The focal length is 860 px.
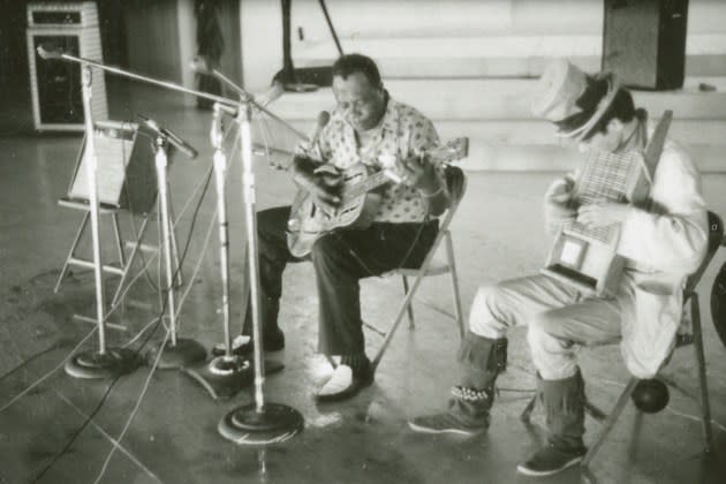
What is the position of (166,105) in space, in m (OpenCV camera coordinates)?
(-2.73, -1.90, 12.02)

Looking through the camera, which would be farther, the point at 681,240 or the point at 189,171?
the point at 189,171

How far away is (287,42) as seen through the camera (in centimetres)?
902

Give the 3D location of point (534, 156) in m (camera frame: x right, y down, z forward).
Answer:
(1.56, -0.78, 7.87)

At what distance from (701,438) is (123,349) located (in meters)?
2.43

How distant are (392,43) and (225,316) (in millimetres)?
7241

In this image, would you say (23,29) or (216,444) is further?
(23,29)

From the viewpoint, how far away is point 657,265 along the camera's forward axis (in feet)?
8.89

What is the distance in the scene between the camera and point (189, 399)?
3.55 metres

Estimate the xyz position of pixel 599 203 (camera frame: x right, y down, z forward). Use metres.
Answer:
(0.76, -0.12, 2.77)

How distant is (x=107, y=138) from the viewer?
4.66 m

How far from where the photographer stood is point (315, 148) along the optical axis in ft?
12.6

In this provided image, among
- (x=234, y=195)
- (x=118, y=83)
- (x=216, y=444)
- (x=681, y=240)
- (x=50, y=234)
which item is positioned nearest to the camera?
(x=681, y=240)

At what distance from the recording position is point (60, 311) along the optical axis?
14.8ft

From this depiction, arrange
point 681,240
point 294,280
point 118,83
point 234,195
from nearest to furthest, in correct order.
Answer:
point 681,240 → point 294,280 → point 234,195 → point 118,83

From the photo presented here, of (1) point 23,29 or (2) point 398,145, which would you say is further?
(1) point 23,29

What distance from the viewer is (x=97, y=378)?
3.69 m

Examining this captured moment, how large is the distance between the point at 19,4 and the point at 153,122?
1252 cm

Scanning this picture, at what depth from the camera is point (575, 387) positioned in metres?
2.87

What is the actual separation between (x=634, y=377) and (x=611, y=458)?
39 cm

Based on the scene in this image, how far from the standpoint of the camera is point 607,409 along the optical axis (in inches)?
133

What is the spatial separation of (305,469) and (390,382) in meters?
0.78

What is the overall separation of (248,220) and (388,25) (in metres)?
8.21
